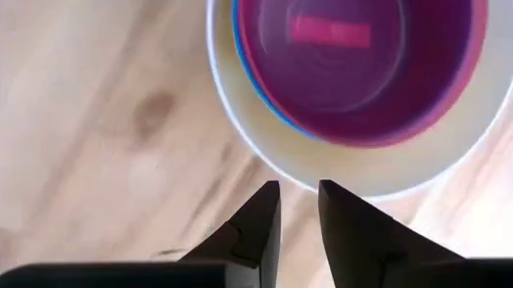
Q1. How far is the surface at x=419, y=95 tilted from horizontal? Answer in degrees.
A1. 71

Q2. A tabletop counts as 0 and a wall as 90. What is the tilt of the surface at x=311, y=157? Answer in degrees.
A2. 35

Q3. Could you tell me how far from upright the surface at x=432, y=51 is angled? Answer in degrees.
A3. 16

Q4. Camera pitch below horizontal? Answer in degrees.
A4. 75

